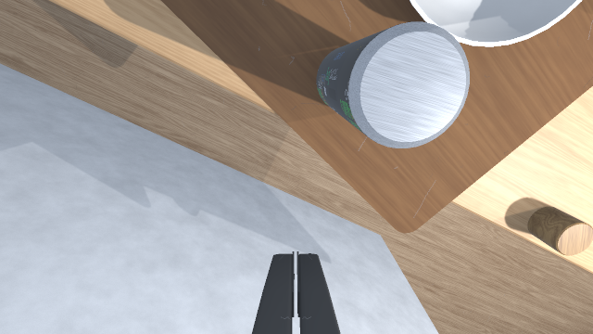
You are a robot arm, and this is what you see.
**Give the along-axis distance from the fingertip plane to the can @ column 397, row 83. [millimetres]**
38 millimetres more.

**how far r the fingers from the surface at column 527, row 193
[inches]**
Looks like 11.8 inches.

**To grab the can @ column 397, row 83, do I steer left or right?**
Pretty sure it's right.

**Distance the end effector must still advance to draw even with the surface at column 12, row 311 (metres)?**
0.161 metres ahead.

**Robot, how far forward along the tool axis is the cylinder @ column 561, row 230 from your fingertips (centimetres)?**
14.4 centimetres along the approach axis.

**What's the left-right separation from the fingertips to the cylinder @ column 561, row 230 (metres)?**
0.246 metres right, roughly.

